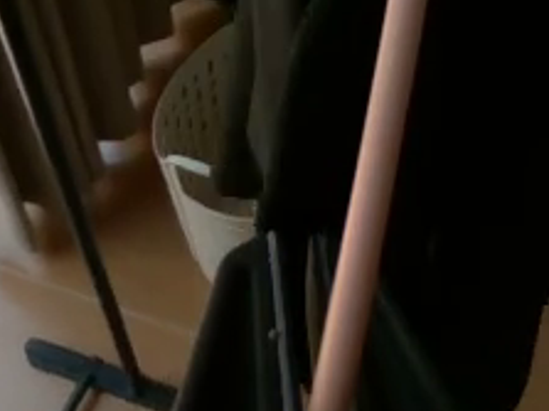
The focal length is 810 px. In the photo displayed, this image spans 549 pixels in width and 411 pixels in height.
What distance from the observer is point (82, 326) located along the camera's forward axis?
1.30m

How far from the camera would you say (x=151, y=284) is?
1.35m

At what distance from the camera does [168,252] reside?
4.589ft

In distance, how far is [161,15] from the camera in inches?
65.45

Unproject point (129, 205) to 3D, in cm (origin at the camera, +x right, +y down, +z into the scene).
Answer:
(-27.0, 0.2, 147.7)

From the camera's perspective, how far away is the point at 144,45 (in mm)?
1690

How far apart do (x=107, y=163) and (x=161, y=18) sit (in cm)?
33.6

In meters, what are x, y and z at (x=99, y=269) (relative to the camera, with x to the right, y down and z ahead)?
(-0.210, 0.077, 0.946)

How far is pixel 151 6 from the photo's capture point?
1.61 m

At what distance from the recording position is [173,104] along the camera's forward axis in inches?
48.10

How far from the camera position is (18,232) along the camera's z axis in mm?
1330

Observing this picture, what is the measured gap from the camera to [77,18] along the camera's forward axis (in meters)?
1.26

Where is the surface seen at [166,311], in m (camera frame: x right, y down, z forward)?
(-0.182, 0.177, 1.315)

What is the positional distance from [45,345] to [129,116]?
1.501 ft
